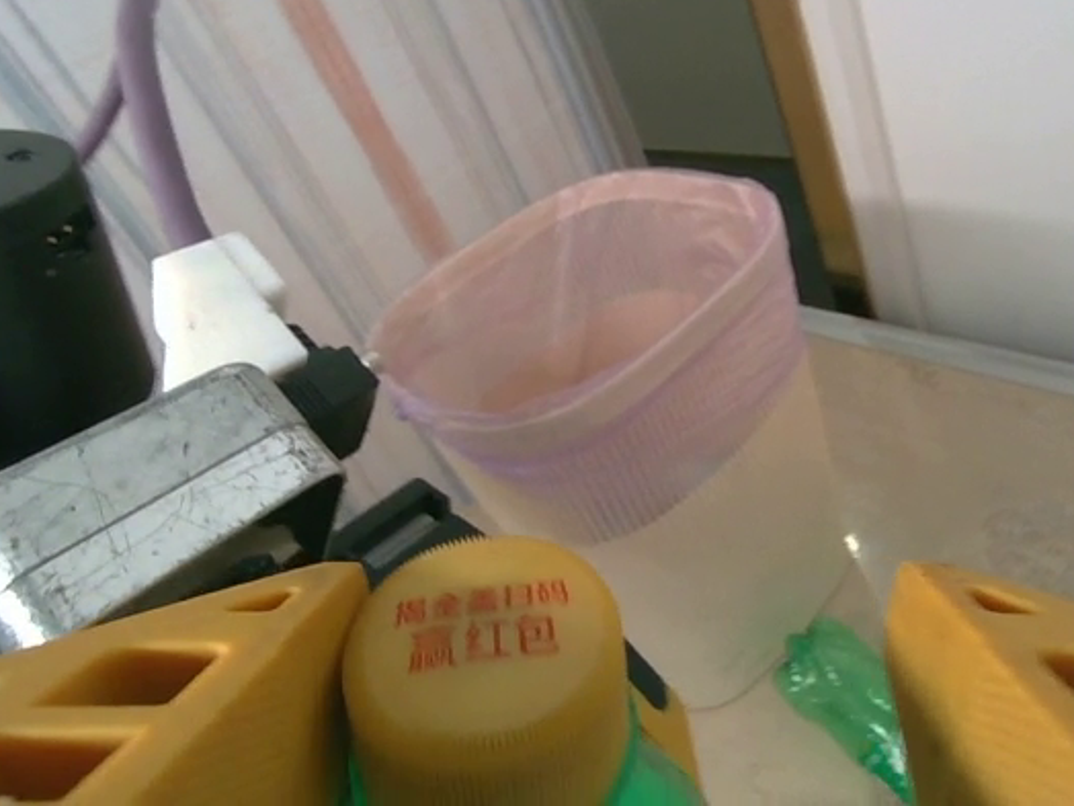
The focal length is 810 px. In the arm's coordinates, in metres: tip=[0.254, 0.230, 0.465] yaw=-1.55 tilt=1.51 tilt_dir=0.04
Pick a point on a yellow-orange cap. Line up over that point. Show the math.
Yellow-orange cap: pixel (486, 692)
Going straight down, the gripper lands at: (630, 600)
Gap right in the picture ≈ -0.012 m
Gap up in the picture ≈ -0.014 m
Picture right, in the arm's axes = (cos(yaw), sin(yaw)) = (cos(-1.55), sin(-1.55)) = (0.021, -1.000)
Picture up, in the arm's axes = (-sin(yaw), cos(yaw)) = (1.000, 0.021)
Move = gap right × picture right + gap up × picture up = -0.012 × (0.021, -1.000) + (-0.014) × (1.000, 0.021) = (-0.014, 0.012) m
Goal = tip + move = (0.254, 0.230) + (-0.014, 0.012) = (0.240, 0.242) m
Distance to move = √((-0.014)² + 0.012²) = 0.018 m
Lined up to begin with (within 0.02 m)? 0.018 < 0.02, so yes
